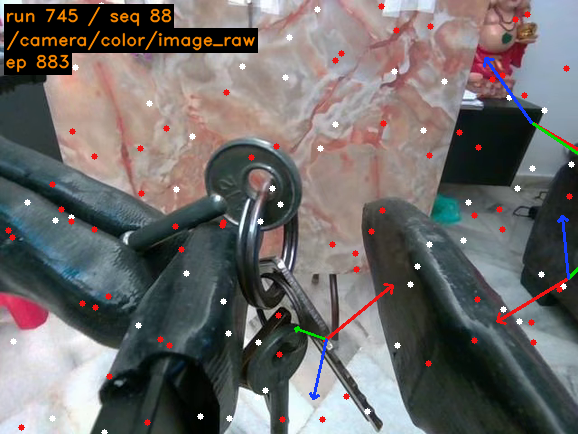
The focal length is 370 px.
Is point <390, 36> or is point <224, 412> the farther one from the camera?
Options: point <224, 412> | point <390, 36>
point <390, 36>
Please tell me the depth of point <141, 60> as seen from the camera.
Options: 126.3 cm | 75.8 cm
75.8 cm
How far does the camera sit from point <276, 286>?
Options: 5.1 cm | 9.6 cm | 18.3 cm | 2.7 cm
9.6 cm
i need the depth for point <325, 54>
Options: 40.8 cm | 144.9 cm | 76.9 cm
76.9 cm
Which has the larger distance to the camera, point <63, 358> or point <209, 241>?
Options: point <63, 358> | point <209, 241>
point <63, 358>
